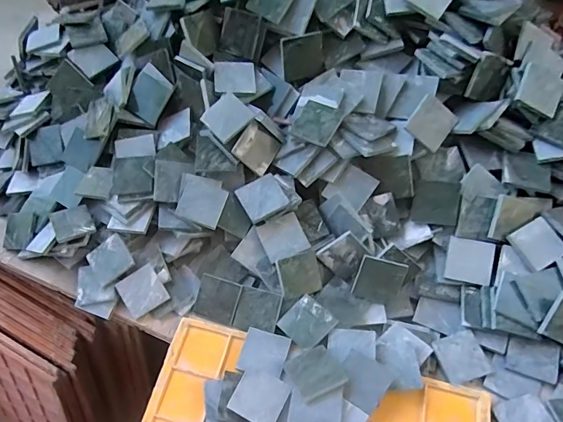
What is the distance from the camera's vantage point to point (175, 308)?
50.2 centimetres

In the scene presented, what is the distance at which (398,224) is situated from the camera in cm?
52.4

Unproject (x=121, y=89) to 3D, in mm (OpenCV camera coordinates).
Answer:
(-203, -150, 541)

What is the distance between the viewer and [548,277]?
1.587 feet

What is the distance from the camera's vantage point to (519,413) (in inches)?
16.92

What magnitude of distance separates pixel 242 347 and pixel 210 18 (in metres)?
0.412

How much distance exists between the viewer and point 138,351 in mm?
683

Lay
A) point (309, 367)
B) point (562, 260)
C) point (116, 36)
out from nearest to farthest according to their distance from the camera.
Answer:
point (309, 367) → point (562, 260) → point (116, 36)

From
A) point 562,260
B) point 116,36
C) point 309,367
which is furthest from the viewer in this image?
point 116,36

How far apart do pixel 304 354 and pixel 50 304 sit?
0.441m

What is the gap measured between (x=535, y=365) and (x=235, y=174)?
38.8cm

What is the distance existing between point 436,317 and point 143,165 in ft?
1.270

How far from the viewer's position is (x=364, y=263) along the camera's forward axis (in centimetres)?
48.9

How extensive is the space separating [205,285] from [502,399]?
336mm

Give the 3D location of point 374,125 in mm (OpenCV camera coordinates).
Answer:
(105, -96, 531)

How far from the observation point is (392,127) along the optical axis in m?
0.532

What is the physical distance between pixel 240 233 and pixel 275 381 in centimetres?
17.7

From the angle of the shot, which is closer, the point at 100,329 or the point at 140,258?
the point at 140,258

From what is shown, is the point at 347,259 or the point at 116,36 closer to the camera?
the point at 347,259

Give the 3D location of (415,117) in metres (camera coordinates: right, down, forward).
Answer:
(0.148, -0.102, 0.521)

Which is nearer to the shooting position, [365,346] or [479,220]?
[365,346]

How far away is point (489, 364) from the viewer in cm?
46.2

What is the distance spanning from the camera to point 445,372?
1.492ft
